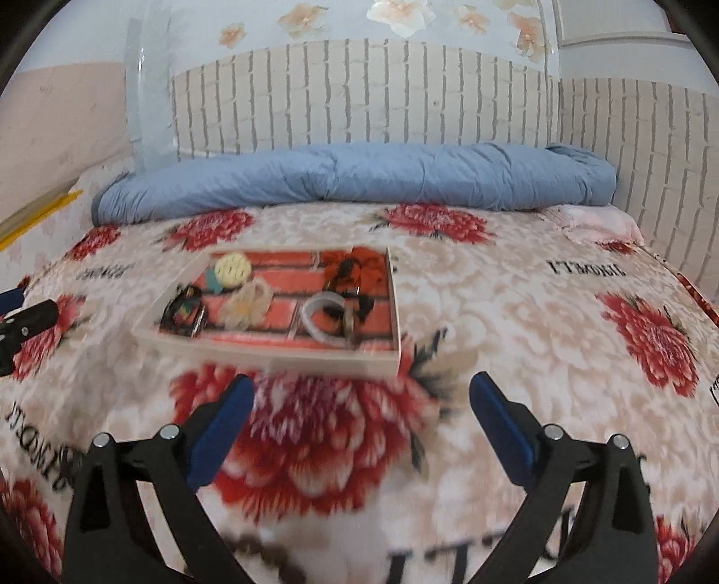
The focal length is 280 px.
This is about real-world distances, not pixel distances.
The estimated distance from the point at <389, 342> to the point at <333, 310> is 7.8cm.
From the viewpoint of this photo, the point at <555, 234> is 61.9cm away.
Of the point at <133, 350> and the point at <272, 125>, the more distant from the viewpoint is the point at <272, 125>.
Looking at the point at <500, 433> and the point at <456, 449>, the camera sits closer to the point at <500, 433>.
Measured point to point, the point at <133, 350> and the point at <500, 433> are 40.6cm apart.
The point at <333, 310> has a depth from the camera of 33.5cm.
